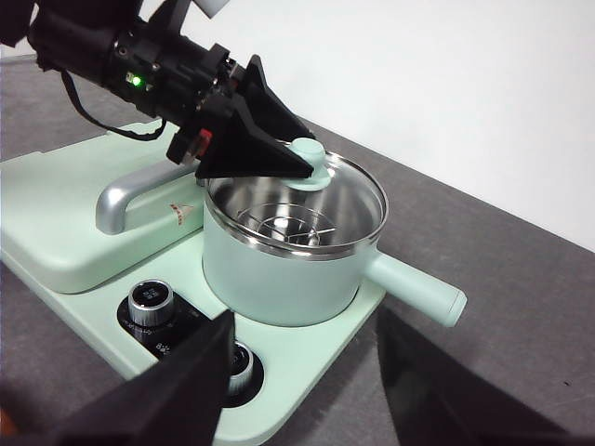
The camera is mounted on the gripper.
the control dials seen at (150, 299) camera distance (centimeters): 33
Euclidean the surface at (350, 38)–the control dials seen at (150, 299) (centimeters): 59
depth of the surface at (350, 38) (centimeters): 74
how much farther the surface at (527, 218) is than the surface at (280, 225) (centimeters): 27
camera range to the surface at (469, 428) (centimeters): 7
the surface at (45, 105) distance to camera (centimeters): 69
